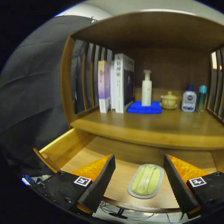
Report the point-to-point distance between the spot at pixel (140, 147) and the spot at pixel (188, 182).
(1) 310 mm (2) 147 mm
(1)
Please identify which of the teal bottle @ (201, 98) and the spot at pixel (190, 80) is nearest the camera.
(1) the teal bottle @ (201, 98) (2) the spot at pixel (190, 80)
(1)
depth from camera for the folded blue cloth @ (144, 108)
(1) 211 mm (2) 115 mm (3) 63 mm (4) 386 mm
(4)
